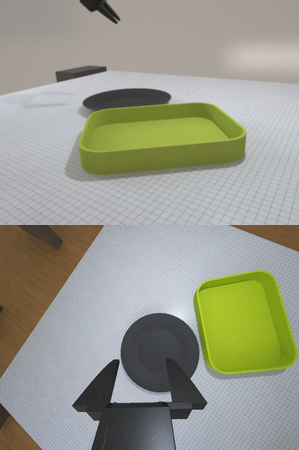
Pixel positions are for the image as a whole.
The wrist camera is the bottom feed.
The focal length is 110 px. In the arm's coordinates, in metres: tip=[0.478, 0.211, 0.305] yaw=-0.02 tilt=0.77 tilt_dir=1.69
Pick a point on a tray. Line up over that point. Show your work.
Tray: at (244, 324)
Spot straight below the gripper: (155, 353)
Offset right in the picture ≈ 0.275 m
Offset up in the picture ≈ 0.086 m
Picture right, in the arm's axes = (cos(yaw), sin(yaw)) = (cos(-0.02), sin(-0.02)) = (1.000, -0.020)
Picture up, in the arm's axes = (-sin(yaw), cos(yaw)) = (0.020, 1.000)
Move = offset right × picture right + offset up × picture up = 0.275 × (1.000, -0.020) + 0.086 × (0.020, 1.000) = (0.277, 0.080) m
New position = tip + move = (0.478, 0.211) + (0.277, 0.080) = (0.755, 0.291) m
Distance to move = √(0.277² + 0.080²) = 0.288 m
Lined up before moving (within 0.02 m)? 0.288 ≥ 0.02, so no
